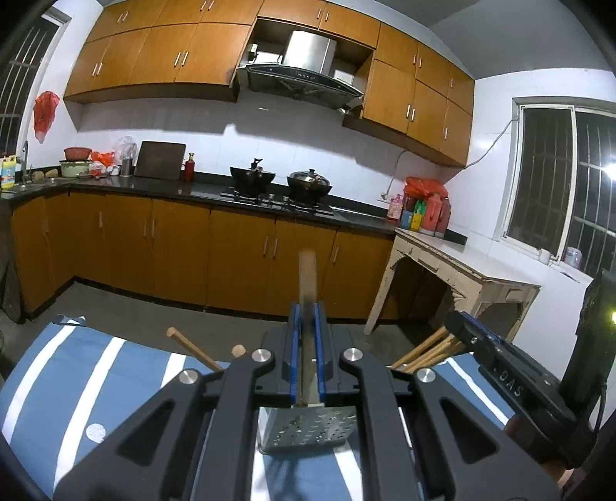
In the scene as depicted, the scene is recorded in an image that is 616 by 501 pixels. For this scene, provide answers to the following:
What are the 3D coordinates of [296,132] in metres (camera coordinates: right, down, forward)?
(-0.088, -0.953, 1.729)

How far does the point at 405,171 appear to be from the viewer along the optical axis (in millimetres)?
2012

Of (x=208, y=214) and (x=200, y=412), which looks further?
(x=208, y=214)

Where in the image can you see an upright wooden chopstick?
[307,278]

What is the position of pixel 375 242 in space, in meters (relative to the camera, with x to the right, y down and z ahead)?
(0.450, -0.056, 1.532)

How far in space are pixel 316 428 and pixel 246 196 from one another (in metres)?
1.403

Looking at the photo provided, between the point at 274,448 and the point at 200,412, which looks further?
the point at 274,448

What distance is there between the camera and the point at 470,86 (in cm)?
145.0

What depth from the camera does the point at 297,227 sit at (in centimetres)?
139.3

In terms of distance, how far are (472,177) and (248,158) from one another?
1.927 m

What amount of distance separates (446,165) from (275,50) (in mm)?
1908

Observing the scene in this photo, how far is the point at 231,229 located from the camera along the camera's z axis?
131.8cm

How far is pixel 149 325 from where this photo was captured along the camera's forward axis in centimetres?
116.5

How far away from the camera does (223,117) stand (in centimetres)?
157.1

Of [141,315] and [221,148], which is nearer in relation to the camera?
[141,315]

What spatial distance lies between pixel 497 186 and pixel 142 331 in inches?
106.43

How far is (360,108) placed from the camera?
145.1cm

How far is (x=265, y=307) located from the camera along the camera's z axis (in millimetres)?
1553
